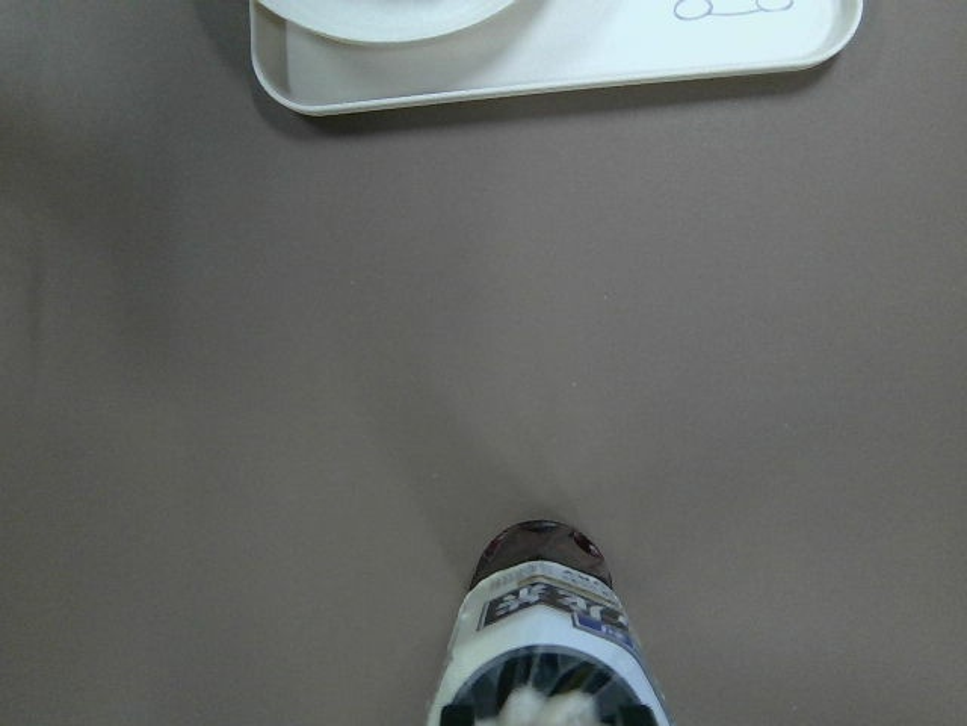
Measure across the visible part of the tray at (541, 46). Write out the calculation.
True size ~ 29.3 cm
Opposite edges: (253, 57), (827, 57)
Size in pixels = 827 - 253 = 574 px
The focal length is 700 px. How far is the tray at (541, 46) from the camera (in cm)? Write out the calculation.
Depth = focal length * true size / size in pixels = 700 * 29.3 / 574 = 35.7 cm
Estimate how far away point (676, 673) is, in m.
0.33
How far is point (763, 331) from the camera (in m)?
0.34
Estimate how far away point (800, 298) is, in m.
0.35
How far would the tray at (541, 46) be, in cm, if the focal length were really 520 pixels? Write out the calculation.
Depth = focal length * true size / size in pixels = 520 * 29.3 / 574 = 26.5 cm
